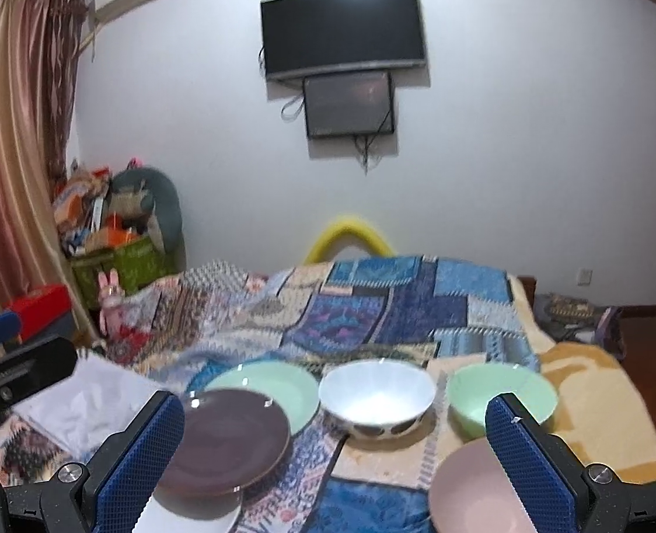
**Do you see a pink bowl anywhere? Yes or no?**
yes

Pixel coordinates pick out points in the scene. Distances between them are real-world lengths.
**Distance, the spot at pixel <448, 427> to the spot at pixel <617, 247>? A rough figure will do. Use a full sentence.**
The straight-line distance between the spot at pixel <448, 427> and the spot at pixel <617, 247> is 180 centimeters.

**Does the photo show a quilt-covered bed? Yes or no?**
yes

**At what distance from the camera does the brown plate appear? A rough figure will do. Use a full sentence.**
The brown plate appears at a camera distance of 39 centimeters.

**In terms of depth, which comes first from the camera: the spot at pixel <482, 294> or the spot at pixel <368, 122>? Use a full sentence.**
Weighing the spot at pixel <482, 294> against the spot at pixel <368, 122> for camera distance, the nearer is the spot at pixel <482, 294>.

